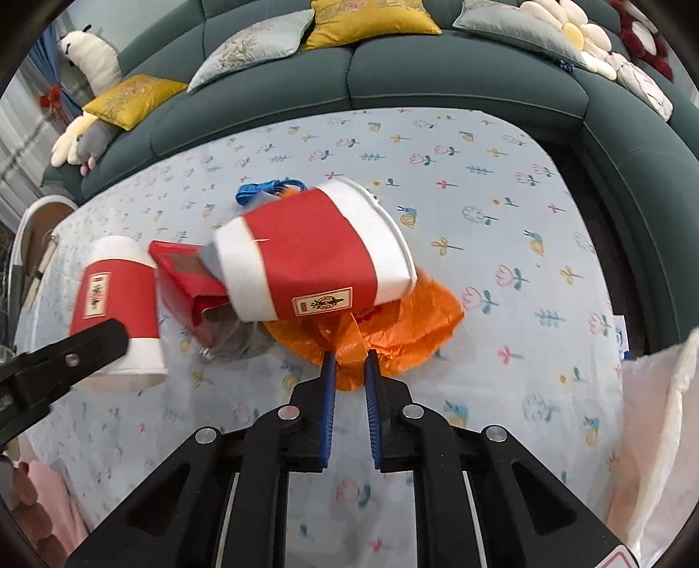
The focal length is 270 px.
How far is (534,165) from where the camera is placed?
193 mm

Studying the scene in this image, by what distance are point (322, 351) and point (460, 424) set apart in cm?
8.5

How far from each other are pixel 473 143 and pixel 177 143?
876mm

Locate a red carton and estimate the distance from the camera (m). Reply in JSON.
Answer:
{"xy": [188, 283], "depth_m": 0.145}

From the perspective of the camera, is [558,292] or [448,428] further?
[558,292]

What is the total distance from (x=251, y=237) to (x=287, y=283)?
29 mm

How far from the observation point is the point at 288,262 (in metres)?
0.117

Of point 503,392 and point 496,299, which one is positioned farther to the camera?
point 496,299

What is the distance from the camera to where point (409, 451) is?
0.065 meters

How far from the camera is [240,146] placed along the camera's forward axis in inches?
11.16

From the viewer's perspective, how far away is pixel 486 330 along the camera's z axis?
0.473ft

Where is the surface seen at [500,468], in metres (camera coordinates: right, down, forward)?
(0.039, 0.045, 0.051)

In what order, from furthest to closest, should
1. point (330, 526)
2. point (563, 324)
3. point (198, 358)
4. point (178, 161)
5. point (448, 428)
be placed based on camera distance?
point (178, 161) → point (198, 358) → point (563, 324) → point (330, 526) → point (448, 428)

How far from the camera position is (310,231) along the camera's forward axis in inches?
4.97

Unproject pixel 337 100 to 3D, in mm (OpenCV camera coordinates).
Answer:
(-36, -493, 561)

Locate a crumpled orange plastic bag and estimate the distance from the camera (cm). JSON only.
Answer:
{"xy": [393, 323], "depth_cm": 13.5}

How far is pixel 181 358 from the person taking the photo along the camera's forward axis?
0.173 m

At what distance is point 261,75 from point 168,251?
715mm

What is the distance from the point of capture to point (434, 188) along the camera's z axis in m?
0.196
